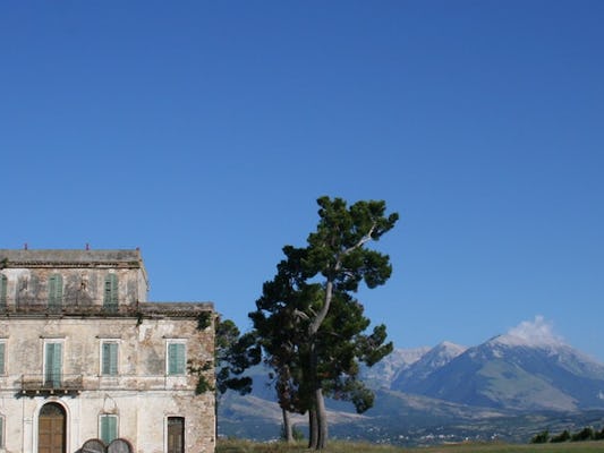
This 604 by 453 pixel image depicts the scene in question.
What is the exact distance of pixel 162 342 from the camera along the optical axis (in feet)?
157

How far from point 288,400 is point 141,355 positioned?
28.9 feet

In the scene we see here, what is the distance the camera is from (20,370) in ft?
155

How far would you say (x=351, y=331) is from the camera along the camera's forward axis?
4809 centimetres

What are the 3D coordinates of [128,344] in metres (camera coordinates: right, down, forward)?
(-6.82, 4.66, 47.52)

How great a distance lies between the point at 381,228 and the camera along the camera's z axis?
50.2 m

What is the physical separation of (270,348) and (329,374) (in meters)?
3.10

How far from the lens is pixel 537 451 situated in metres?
40.6

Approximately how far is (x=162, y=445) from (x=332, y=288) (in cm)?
952

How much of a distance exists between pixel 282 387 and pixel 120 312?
9.40 metres

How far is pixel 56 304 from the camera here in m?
48.3

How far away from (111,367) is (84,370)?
106 cm

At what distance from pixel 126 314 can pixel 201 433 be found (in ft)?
18.1

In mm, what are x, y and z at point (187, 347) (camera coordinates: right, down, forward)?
(-4524, 4773, 47707)

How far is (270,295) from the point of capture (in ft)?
163

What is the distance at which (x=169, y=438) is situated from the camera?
47.3 metres

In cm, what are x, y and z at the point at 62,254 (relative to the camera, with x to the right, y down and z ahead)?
(-966, 112, 4888)

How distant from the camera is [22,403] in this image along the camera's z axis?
47.1m
